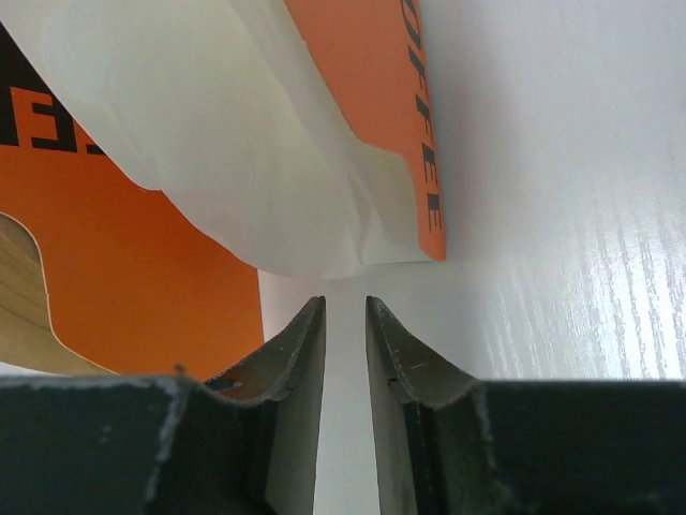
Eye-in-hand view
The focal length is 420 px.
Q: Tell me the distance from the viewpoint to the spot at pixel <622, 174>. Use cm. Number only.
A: 14
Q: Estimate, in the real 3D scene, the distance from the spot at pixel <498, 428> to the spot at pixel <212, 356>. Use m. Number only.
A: 0.16
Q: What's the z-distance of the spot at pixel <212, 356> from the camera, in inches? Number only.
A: 7
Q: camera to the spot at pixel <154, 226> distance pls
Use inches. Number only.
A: 6
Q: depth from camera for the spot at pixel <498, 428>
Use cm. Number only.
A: 3
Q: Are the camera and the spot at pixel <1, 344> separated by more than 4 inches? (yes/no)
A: Yes.
